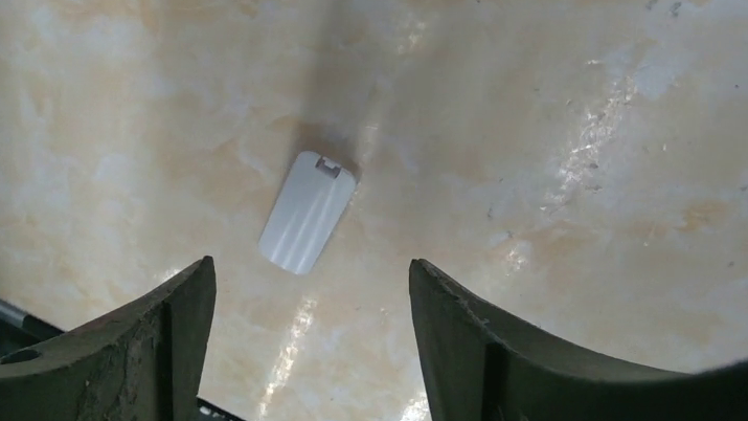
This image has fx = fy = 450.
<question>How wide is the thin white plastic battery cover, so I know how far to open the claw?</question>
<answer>Around 2.8 centimeters</answer>
